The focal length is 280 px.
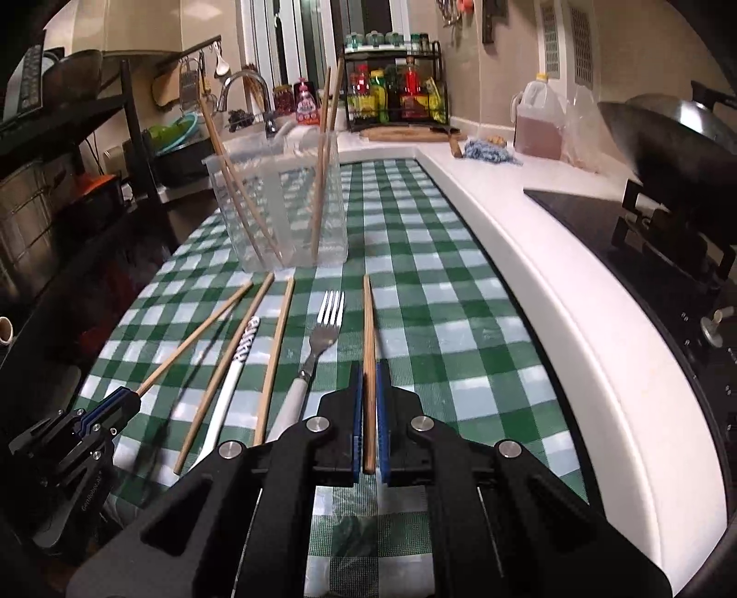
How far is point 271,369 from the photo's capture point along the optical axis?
0.22m

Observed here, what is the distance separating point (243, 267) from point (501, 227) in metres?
0.31

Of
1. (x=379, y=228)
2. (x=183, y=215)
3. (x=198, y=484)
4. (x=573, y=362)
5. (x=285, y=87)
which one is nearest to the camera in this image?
(x=198, y=484)

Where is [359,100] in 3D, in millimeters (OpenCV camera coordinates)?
(-34, -775, 889)

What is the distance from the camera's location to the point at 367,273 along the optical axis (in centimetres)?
31.2

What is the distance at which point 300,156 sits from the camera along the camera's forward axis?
9.77 inches

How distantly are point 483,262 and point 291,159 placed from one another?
0.24 m

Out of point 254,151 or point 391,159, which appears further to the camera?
point 391,159

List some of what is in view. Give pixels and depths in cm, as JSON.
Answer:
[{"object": "fork", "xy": [318, 350], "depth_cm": 23.2}, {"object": "container", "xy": [281, 207], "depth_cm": 28.7}]

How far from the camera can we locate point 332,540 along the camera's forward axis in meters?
0.12

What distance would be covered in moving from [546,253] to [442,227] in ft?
0.60

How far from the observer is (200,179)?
26.42 inches

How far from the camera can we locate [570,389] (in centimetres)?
14.9

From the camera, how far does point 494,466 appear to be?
0.206 feet

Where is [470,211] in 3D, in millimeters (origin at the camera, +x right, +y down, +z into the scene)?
(132, -116, 335)

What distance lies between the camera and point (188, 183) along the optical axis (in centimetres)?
65.3

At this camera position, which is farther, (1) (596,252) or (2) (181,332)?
(2) (181,332)

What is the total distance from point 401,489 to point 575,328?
15.2 centimetres
